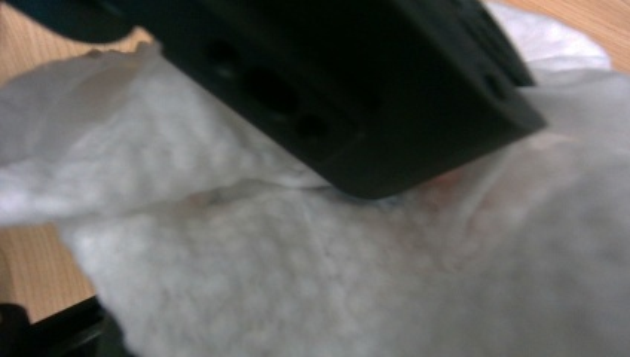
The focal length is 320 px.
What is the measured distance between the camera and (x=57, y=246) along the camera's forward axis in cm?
13.9

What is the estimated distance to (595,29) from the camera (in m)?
0.239

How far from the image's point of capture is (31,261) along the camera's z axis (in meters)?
0.135

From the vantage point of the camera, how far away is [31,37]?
21.9 centimetres

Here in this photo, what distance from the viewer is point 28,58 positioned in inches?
8.15

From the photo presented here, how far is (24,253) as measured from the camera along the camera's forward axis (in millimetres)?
137

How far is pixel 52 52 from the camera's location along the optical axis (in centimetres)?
21.1
